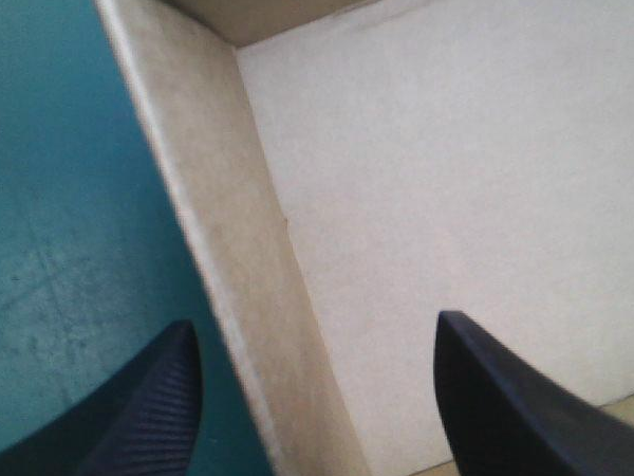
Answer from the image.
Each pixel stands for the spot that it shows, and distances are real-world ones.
distance from the spot at (489, 89) to the spot at (373, 455) is roughly 15.8 cm
From where the picture was taken, the spot at (133, 287) is about 21.3 cm away.
distance from the spot at (41, 59) to the spot at (179, 467) is roughly 16.3 cm
The distance between the lens and the spot at (179, 467) is 10.4 cm.
The estimated depth of the spot at (373, 455) from the camera is 22.7 cm.
The distance from the spot at (14, 397) to the spot at (7, 135) is 10.6 cm.
The spot at (41, 59) is at a depth of 19.5 cm.
